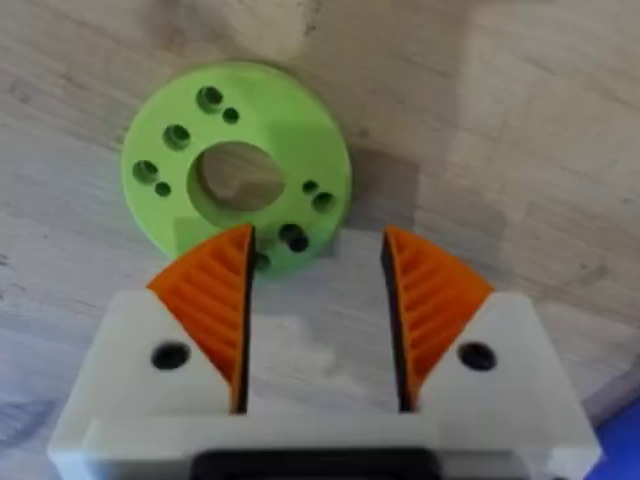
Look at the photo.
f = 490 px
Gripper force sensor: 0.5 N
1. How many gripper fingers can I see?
Two fingers.
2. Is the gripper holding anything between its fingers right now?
No, the space between the fingers is empty.
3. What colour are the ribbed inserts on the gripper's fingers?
The ribbed inserts are orange.
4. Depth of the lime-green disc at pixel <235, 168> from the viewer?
Approx. 20 cm
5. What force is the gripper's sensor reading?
0.5 N
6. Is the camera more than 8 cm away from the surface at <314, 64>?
Yes
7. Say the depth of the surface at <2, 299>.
Approx. 23 cm
